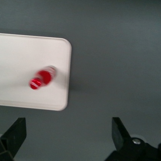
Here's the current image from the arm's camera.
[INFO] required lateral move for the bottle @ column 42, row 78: left
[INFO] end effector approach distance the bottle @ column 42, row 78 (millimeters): 240
